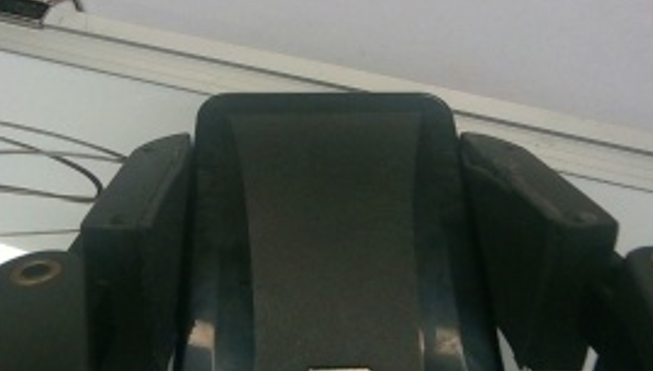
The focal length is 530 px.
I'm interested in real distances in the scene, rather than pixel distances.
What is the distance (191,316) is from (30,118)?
3.40 inches

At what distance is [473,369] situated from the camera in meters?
0.074

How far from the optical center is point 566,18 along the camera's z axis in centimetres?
17.6

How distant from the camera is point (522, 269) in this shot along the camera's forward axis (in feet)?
0.256

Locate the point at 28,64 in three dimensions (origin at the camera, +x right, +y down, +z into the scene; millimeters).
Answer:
(-82, -33, 138)

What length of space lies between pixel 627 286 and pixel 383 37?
0.376 ft

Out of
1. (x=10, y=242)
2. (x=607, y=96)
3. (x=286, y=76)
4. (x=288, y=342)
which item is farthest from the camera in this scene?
(x=607, y=96)

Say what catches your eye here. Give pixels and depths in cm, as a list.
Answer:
- black board eraser (325,255): 8.1 cm

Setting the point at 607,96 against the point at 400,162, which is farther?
the point at 607,96

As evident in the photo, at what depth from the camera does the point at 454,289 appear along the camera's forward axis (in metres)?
0.081

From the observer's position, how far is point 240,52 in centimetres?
14.3

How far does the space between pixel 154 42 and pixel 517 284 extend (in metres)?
0.112

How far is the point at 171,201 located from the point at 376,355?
3.7cm

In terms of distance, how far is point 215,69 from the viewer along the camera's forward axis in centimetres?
14.0

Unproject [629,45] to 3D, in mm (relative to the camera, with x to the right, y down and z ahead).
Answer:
(95, -44, 173)

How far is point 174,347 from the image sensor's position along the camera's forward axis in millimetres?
77

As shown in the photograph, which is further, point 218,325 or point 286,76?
point 286,76

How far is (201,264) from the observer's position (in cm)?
8.0
